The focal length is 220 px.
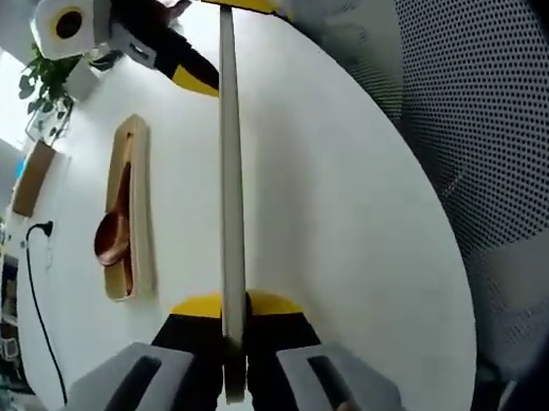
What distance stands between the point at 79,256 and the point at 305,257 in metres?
0.32

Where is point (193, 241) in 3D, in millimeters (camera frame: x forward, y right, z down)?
(173, -66, 30)

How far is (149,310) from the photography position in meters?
0.16

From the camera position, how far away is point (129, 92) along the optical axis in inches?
13.66

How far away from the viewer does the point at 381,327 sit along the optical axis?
11.1 cm

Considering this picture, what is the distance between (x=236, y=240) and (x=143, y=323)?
0.17 meters

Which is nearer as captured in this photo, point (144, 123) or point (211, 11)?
point (144, 123)

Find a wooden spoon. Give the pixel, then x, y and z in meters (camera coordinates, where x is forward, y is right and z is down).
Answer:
[111, 234], at (0.172, -0.154, 0.031)

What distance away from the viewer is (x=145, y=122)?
0.27 meters

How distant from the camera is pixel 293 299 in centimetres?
13.5

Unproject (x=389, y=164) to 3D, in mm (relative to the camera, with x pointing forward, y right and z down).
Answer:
(141, 82, -27)

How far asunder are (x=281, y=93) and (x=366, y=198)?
126 millimetres

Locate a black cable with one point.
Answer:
(32,283)

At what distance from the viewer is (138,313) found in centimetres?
16.7

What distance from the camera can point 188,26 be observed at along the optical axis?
375mm

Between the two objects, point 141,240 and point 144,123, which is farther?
point 144,123

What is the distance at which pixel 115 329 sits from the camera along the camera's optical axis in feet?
0.55

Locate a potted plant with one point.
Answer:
(44, 92)

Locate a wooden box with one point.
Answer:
(32,178)

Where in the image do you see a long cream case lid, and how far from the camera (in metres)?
(229, 146), 0.083 metres

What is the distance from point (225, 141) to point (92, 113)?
0.62 meters

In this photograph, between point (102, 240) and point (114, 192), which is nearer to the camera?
point (102, 240)
